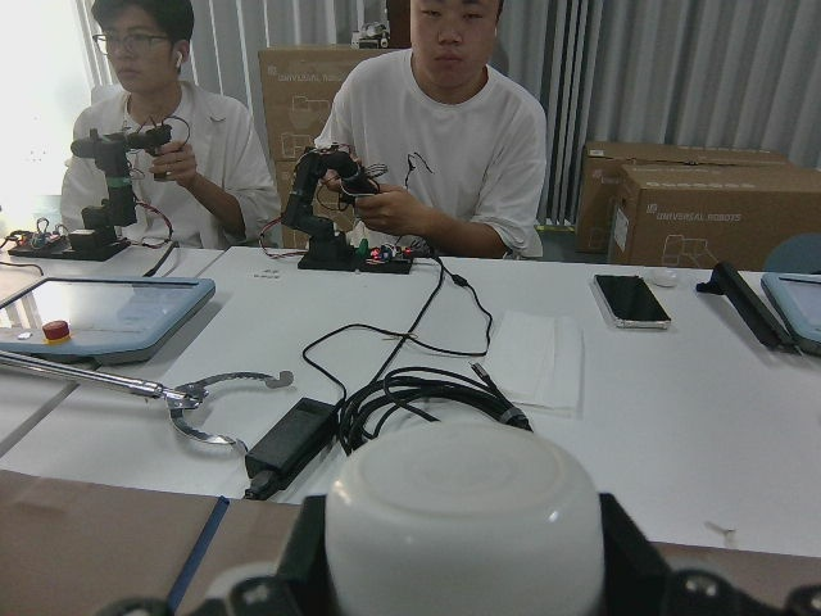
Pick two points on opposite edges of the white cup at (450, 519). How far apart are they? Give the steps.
Actual size ≈ 5.5 cm
Endpoints: (326, 519), (599, 519)
Size in pixels = 599 - 326 = 273 px
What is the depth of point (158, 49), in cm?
134.4
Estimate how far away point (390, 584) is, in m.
0.11
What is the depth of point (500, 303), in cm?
93.0
